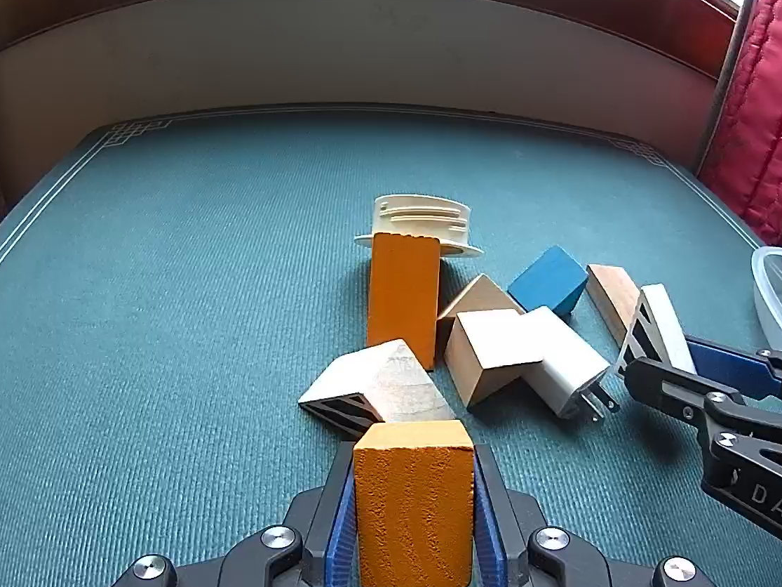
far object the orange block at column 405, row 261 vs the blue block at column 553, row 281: The blue block.
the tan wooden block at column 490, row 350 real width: 4 centimetres.
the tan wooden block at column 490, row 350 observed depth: 18 centimetres.
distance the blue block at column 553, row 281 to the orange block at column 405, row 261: 9 centimetres.
